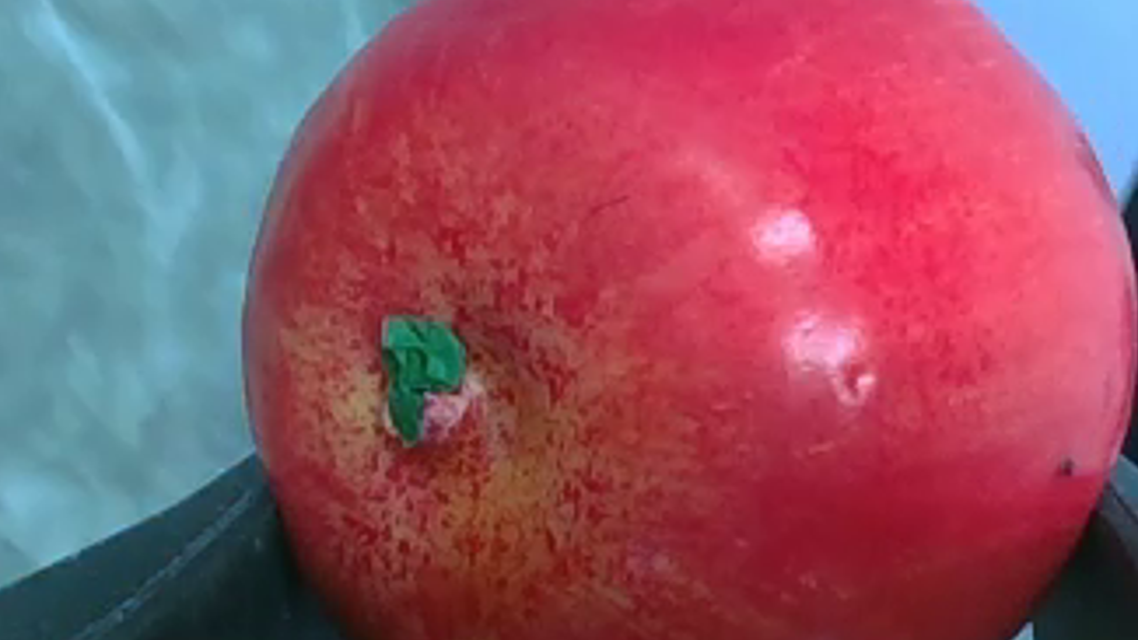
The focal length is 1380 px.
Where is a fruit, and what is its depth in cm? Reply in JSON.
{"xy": [691, 306], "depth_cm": 9.5}
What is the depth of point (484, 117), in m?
0.10
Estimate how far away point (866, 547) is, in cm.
9.9
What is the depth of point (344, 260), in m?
0.10
